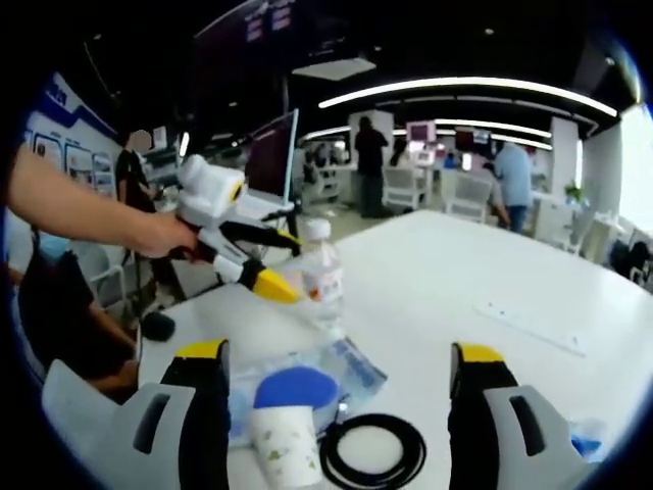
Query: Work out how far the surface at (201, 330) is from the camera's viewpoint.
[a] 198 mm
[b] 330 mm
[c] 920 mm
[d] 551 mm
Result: [b]
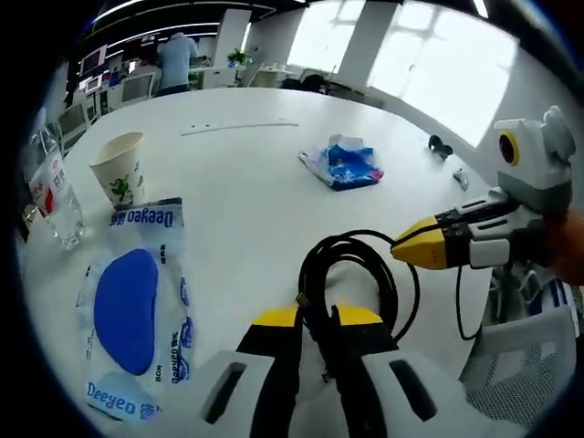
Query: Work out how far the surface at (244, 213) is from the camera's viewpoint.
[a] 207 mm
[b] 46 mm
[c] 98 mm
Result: [a]
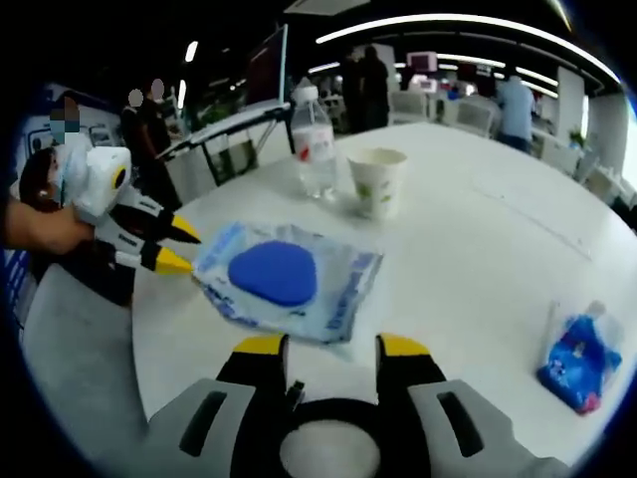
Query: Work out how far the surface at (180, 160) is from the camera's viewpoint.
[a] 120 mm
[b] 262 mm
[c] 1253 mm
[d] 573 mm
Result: [c]
